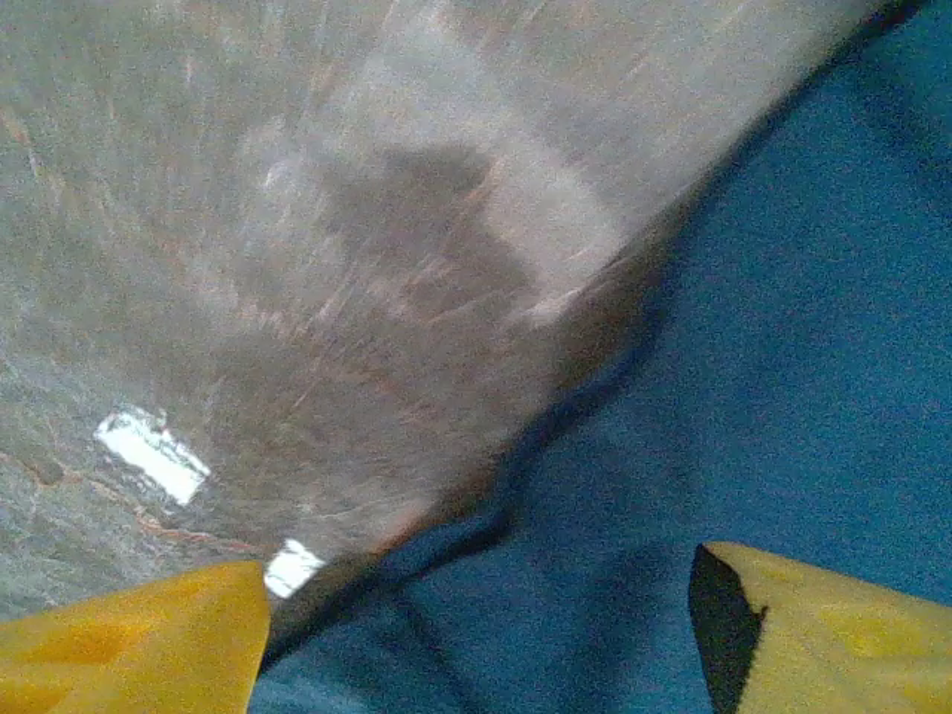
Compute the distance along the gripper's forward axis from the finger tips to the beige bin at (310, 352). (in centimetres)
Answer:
no beige bin visible
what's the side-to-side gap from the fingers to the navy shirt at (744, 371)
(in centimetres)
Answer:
right 5.2 cm
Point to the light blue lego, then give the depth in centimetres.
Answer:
no light blue lego visible
